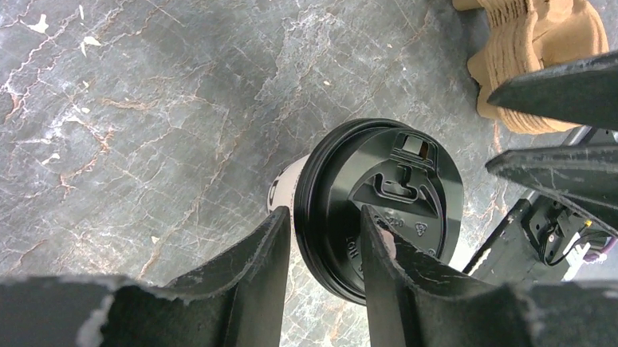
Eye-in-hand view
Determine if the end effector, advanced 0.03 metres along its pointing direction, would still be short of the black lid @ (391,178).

no

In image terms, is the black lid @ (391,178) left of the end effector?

no

